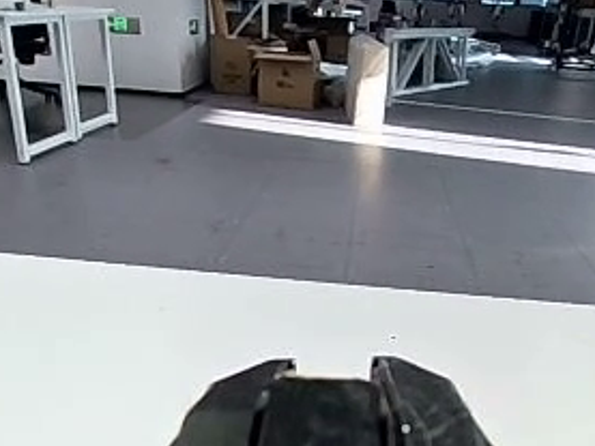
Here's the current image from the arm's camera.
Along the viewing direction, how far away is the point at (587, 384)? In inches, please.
It's roughly 14 inches from the lens.

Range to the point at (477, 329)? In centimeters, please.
The camera is 41 centimeters from the point at (477, 329).

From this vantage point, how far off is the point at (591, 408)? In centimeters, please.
Somewhere near 33 centimeters.

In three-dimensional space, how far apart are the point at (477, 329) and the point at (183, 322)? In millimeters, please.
188 millimeters

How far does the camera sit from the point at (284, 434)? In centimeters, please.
That's 7 centimeters.

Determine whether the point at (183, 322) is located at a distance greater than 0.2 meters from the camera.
yes

